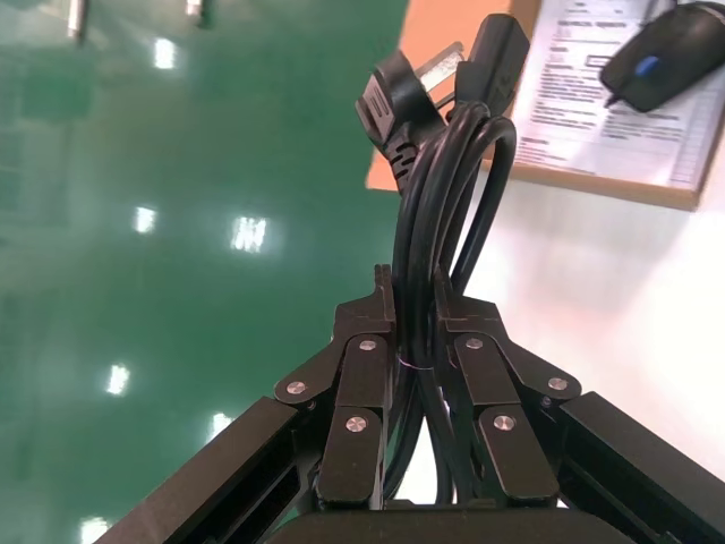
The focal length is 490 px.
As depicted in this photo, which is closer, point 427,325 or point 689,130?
point 427,325

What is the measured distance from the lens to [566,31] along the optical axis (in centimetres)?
43.4

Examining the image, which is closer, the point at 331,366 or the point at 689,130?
the point at 331,366

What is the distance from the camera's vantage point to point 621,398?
1.299 ft

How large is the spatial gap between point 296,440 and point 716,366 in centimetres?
39.0

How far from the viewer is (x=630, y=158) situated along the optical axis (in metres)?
0.406

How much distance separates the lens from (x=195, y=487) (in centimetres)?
8.2

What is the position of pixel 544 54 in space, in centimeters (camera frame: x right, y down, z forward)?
(16.7, -19.9, 44.7)

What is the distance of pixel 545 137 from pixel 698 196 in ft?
0.442

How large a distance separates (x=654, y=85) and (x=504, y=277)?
0.630 ft

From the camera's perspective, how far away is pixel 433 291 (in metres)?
0.147

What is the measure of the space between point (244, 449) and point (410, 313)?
7.2 cm

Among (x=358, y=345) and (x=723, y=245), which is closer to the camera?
(x=358, y=345)

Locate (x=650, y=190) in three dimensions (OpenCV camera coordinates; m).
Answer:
(0.238, -0.067, 0.397)

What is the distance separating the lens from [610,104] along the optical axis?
16.16 inches

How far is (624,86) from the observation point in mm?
381

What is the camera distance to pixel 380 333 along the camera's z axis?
0.417 feet
